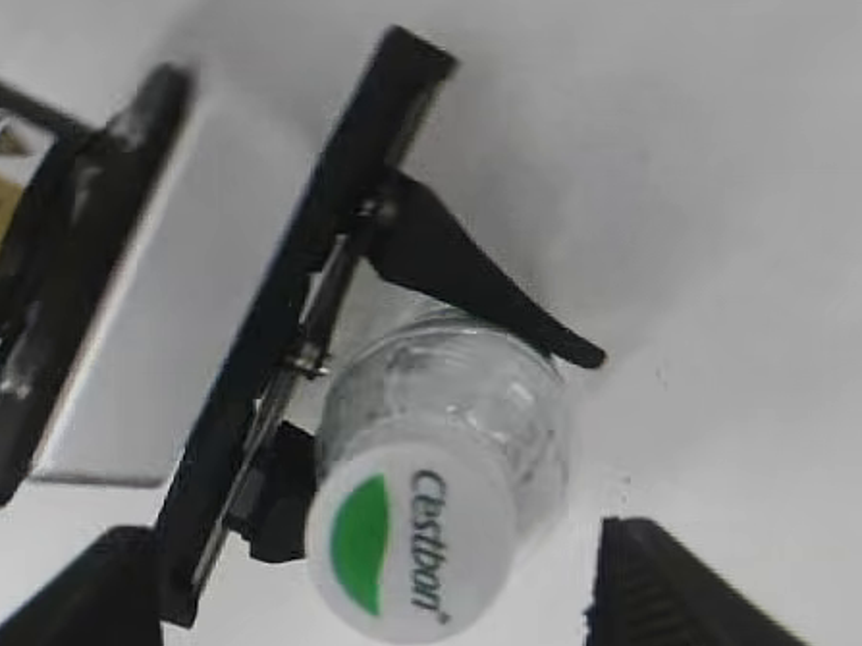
If you pan a magnifier upward starting at the photo's bottom edge, which of the bottle at (x=481, y=402) or the cap at (x=407, y=542) does it pass over first? Answer: the cap
A curtain is lowered over the photo from its top edge. Which of the bottle at (x=481, y=402) or the cap at (x=407, y=542) gets covered first? Answer: the bottle
